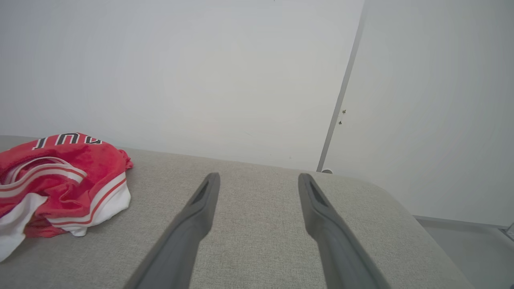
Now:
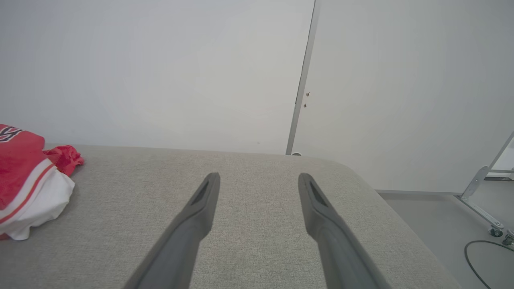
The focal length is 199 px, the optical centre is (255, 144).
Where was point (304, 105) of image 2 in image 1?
[339, 122]
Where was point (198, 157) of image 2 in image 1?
[234, 169]
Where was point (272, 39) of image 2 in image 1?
[312, 57]
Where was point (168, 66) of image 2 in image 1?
[210, 79]
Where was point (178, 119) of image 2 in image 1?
[214, 129]
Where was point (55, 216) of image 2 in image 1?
[110, 217]
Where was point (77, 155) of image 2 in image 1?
[127, 159]
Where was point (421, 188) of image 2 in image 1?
[463, 219]
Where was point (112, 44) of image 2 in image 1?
[162, 58]
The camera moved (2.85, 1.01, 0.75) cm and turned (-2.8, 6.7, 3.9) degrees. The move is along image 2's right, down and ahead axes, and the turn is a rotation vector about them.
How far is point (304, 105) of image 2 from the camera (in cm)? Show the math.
In image 1: (339, 122)
Lens distortion: small
With the camera's turn undone = (339, 122) rotated by (2.8, -6.7, -3.9) degrees = (311, 108)
Disparity in x = 311 - 304 = 7 px, too small to triangulate
Estimated depth ≈ 66.1 cm
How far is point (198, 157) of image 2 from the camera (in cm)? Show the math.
In image 1: (234, 169)
Lens distortion: small
With the camera's turn undone = (234, 169) rotated by (2.8, -6.7, -3.9) degrees = (212, 162)
Disparity in x = 212 - 198 = 14 px
Pixels from centre = 212 - 255 = -43 px
Depth = (focal length · move right - pixels from centre · move ahead) / disparity = (199 · 2.85 - (-43) · 0.75) / 14 = (567.15 - (-32.25)) / 14 = 599.4 / 14 = 42.8 cm
